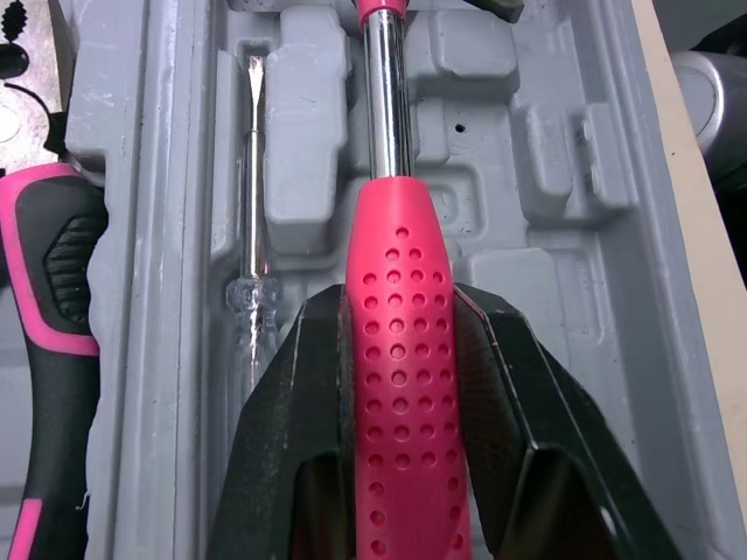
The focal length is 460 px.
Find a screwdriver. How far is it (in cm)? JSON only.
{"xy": [411, 466], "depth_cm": 8.0}
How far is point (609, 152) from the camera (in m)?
0.111
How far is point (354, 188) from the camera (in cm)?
11.6
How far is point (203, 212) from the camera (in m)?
0.096
